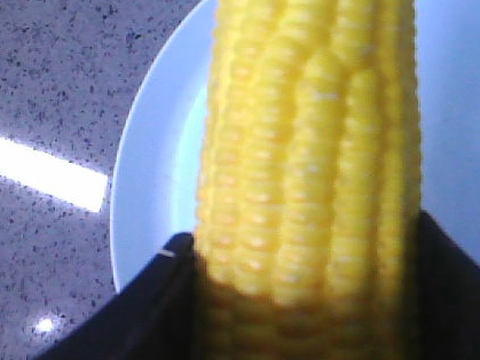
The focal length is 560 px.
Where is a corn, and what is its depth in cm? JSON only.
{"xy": [308, 187], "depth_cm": 8.6}
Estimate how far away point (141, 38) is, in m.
0.247
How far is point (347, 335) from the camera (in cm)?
8.7
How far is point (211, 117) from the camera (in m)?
0.099
